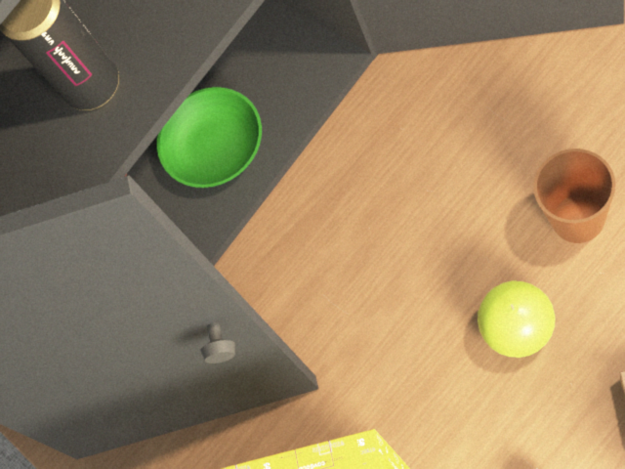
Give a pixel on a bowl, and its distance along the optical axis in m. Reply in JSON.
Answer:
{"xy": [210, 138], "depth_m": 1.350}

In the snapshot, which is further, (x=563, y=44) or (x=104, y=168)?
(x=563, y=44)

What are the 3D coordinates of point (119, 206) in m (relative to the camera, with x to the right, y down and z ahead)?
(-0.119, -0.017, 0.793)

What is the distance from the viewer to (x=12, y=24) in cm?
99.0

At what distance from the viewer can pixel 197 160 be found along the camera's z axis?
1344 millimetres

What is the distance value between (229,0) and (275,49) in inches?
10.38

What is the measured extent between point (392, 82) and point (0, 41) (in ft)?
1.35

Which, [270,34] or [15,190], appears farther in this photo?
[270,34]

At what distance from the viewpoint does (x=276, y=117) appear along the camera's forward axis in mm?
1345

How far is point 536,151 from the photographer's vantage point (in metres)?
1.28

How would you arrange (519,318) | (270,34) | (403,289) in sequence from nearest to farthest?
(519,318), (403,289), (270,34)

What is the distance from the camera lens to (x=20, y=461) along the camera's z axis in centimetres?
220.0

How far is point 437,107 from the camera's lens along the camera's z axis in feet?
4.33

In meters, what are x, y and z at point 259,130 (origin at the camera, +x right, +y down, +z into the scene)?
(-0.055, -0.107, 1.316)

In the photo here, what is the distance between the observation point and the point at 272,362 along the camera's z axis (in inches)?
44.81

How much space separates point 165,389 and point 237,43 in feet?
1.41

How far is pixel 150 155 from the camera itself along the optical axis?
136.4 cm

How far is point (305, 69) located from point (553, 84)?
0.851ft
